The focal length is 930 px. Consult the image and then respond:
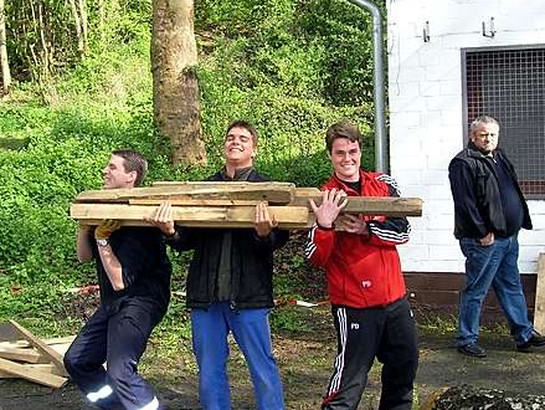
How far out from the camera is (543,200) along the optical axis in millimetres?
8847

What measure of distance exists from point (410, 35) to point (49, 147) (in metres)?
8.71

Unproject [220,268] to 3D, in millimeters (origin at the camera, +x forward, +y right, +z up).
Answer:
(5208, -292, -358)

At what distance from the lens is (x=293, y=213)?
4882 millimetres

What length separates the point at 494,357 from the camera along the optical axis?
7.93 meters

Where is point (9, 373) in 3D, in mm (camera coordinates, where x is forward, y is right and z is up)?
(7218, -2070, -1323)

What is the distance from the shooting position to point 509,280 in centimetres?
811

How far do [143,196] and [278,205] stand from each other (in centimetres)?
77

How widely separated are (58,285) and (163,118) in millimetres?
4913

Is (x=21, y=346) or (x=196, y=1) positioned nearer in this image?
(x=21, y=346)

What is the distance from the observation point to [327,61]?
76.8 ft

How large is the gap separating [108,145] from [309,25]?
10.8 meters

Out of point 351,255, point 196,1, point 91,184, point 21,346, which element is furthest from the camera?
point 196,1

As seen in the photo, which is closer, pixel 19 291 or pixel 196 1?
pixel 19 291

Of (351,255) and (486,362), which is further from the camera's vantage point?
(486,362)

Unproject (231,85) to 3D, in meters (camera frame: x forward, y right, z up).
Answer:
(19.73, -0.87, 2.53)

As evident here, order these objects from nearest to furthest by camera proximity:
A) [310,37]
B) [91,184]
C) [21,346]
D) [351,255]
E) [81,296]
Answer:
[351,255] → [21,346] → [81,296] → [91,184] → [310,37]

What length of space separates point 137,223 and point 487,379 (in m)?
3.41

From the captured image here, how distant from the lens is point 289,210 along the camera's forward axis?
4.88 m

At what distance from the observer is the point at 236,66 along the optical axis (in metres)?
22.3

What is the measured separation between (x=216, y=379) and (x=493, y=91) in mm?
4830

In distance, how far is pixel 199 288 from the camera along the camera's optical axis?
525 cm

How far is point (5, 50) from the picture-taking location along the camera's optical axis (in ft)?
89.2
